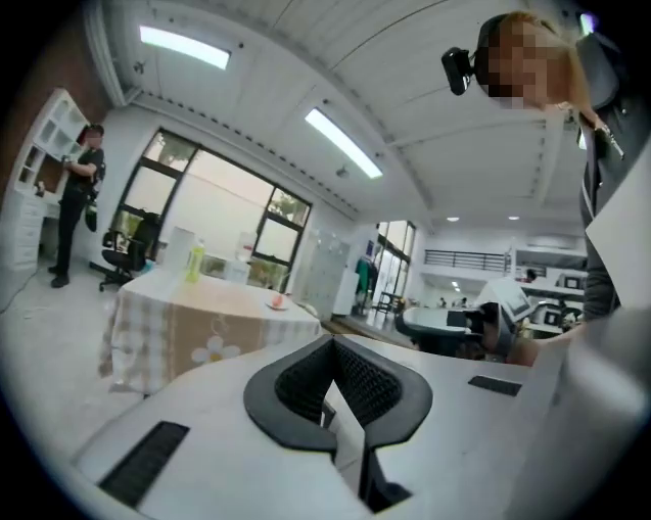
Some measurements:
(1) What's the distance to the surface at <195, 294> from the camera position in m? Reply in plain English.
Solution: About 0.51 m from the camera.
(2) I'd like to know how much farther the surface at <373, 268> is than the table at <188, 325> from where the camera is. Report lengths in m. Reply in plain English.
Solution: By about 3.58 m.
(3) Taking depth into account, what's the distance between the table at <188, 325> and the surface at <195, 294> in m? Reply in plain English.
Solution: Estimated: 0.17 m.
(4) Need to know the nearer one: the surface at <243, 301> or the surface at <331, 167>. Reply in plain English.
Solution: It's the surface at <243, 301>.
